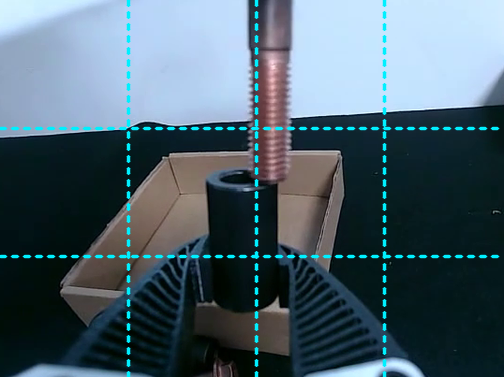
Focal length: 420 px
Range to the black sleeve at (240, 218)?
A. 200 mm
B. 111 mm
B
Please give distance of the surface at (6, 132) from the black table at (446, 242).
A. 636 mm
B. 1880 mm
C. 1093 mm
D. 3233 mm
A
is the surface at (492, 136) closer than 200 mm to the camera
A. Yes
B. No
B
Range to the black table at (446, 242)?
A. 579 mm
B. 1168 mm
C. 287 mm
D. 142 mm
C
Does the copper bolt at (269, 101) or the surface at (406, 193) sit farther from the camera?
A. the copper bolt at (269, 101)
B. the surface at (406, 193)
B
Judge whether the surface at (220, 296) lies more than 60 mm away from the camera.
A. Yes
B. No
A
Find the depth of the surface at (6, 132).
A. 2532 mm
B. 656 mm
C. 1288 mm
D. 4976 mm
B
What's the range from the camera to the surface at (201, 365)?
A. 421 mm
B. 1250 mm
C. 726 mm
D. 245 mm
D
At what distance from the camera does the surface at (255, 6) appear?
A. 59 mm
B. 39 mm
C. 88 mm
C
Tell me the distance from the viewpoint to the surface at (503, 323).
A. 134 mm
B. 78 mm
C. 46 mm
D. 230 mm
D
